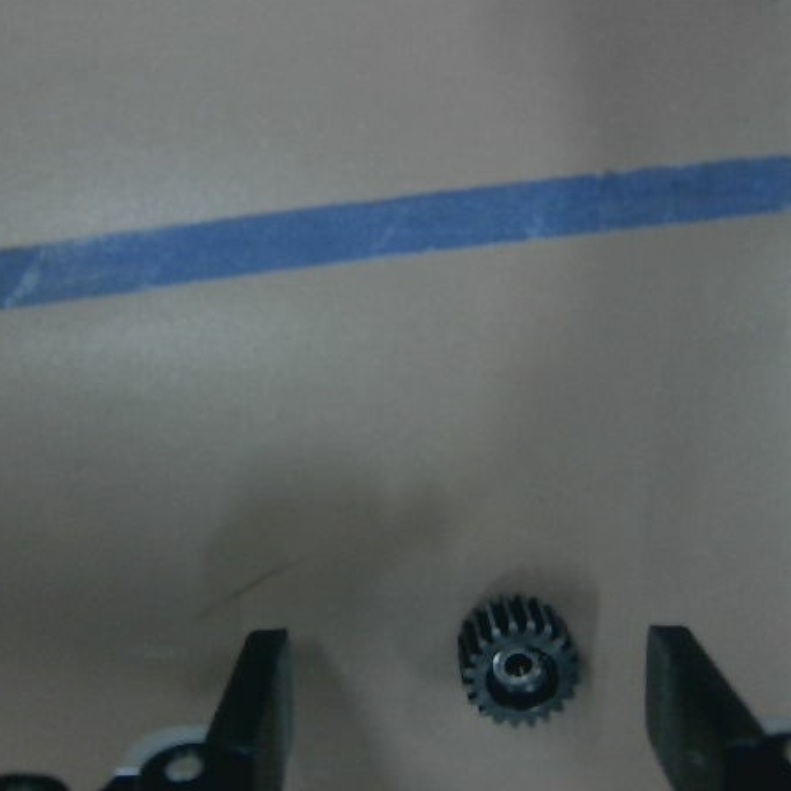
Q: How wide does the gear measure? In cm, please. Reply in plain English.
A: About 2.2 cm.
